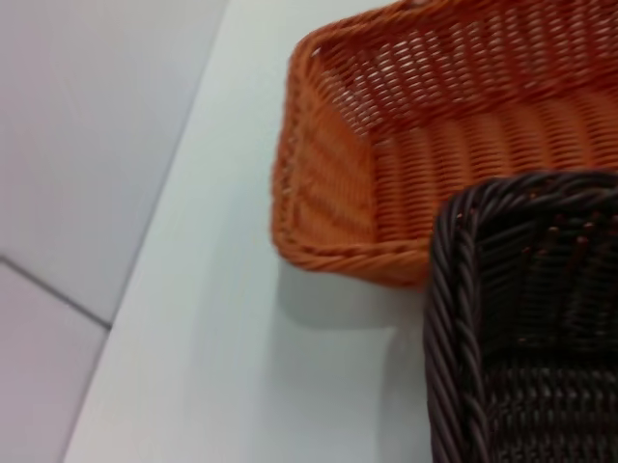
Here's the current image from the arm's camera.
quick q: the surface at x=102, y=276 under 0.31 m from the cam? Nope.
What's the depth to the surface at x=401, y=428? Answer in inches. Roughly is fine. Around 14 in.
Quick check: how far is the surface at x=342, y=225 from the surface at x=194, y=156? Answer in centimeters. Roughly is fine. Around 23 cm.
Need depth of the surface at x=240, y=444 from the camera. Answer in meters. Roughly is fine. Around 0.40 m.
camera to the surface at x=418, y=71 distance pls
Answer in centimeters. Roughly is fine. Around 45 cm.
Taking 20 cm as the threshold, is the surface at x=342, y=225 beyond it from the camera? Yep.
